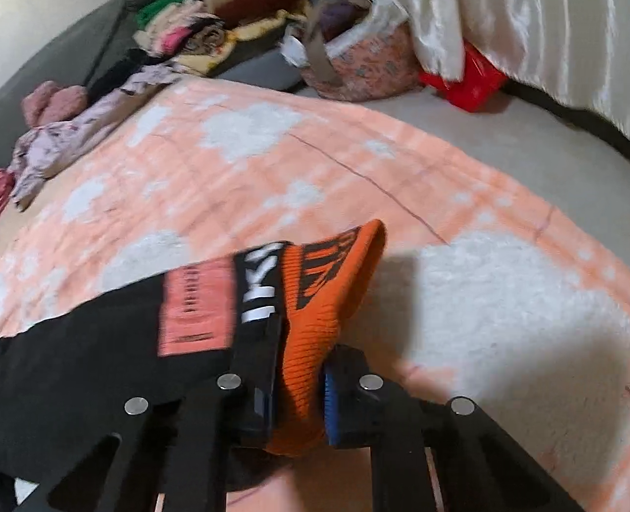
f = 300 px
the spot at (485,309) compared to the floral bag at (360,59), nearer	The spot at (485,309)
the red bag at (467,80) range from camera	87 cm
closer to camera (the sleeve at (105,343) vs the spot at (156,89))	The sleeve at (105,343)
